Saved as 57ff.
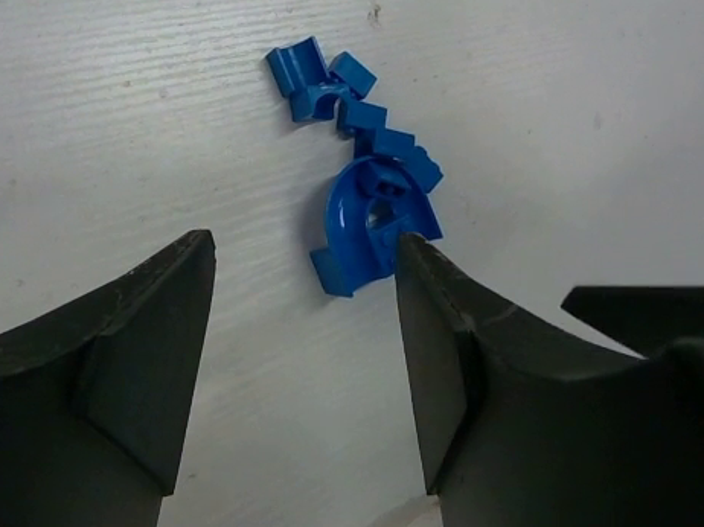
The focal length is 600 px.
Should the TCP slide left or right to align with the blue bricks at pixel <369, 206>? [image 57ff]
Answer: right
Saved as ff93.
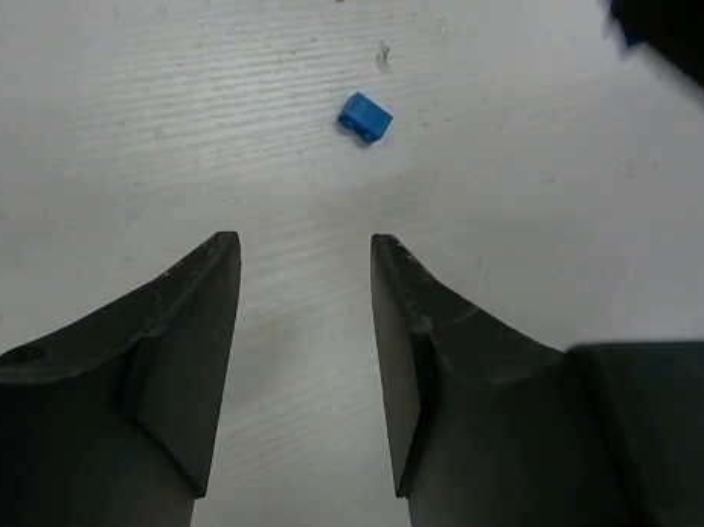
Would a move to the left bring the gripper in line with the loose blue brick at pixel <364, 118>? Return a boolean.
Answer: false
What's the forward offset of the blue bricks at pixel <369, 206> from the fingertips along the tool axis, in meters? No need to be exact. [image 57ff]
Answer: 0.04 meters
